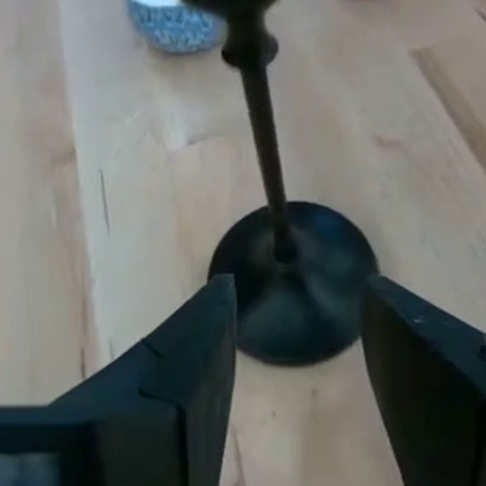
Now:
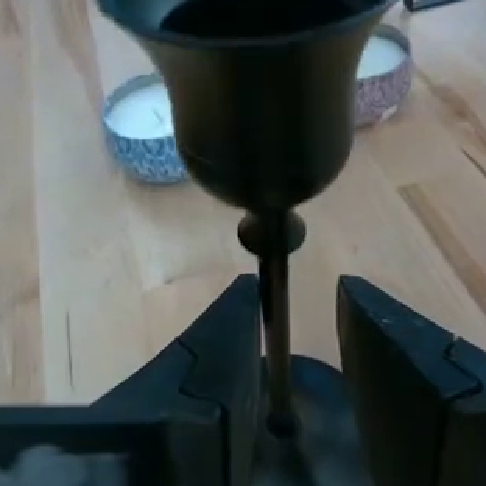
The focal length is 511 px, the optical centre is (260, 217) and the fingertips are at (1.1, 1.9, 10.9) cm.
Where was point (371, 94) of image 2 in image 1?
out of view
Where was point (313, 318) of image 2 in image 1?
[323, 174]
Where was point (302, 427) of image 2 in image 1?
[302, 252]
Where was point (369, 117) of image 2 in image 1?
out of view
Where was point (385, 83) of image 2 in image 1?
out of view
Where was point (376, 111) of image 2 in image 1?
out of view
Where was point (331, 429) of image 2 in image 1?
[325, 258]
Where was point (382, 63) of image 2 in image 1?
out of view
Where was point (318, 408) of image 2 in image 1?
[315, 241]
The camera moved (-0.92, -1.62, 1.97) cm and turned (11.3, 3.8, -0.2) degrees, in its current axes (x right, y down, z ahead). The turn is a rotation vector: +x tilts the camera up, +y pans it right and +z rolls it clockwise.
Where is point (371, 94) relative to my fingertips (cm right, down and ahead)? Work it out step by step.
Same point in image 1: out of view, so can't triangulate
Estimated depth: about 26.2 cm
Right of the camera = (x - centre x) * depth / focal length = (371 - 260) * 26.2 / 511 = 5.7 cm
Down from the camera = (y - centre y) * depth / focal length = (94 - 217) * 26.2 / 511 = -6.3 cm
From the fingertips = (right, down, depth) - fingertips = (5.7, -6.3, 26.2) - (1.1, 1.9, 10.9) = (4.6, -8.2, 15.3) cm
Is that point where the fingertips would close? no
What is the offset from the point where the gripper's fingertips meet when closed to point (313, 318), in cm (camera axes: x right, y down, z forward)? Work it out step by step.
Same point in image 1: (323, 174)
Lens distortion: small
Without the rotation = (323, 174) rotated by (-11.3, -3.8, 0.2) degrees = (289, 275)
Shift in y = 275 - 318 = -43 px
Pixels from centre = 275 - 217 = 58 px
Depth = (focal length * move down - pixels from centre * move ahead) / shift = (511 * (-1.62) - 58 * 1.97) / (-43) = (-827.82 - 114.26) / (-43) = -942.08 / (-43) = 21.9 cm
Right of the camera = (x - centre x) * depth / focal length = (313 - 260) * 21.9 / 511 = 2.3 cm
Down from the camera = (y - centre y) * depth / focal length = (318 - 217) * 21.9 / 511 = 4.3 cm
From the fingertips = (right, down, depth) - fingertips = (2.3, 4.3, 21.9) - (1.1, 1.9, 10.9) = (1.2, 2.4, 11.0) cm
Is that point where the fingertips would close? no
